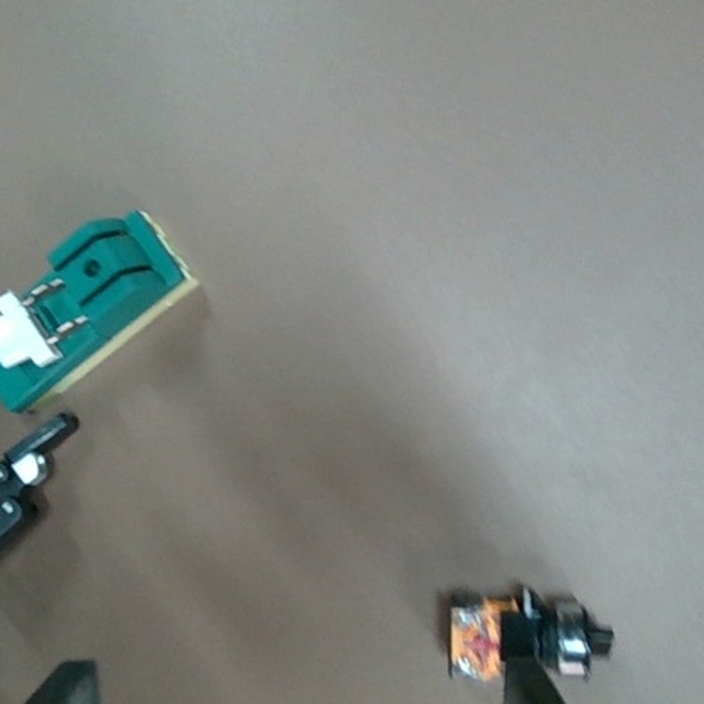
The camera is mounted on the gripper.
### A lid slides in horizontally and hides the small push button @ [482, 642] only after hiding the switch @ [81, 309]. From which side of the image does it enter: left or right?
Left.

### To make more packing room between the gripper and the small push button @ [482, 642], which direction should the small push button @ [482, 642] be pushed, as seen from the camera, left or right?
Right.

### With image rows numbered from the top starting at zero, is the row number of the switch @ [81, 309] smaller than that of the small push button @ [482, 642]?
Yes.

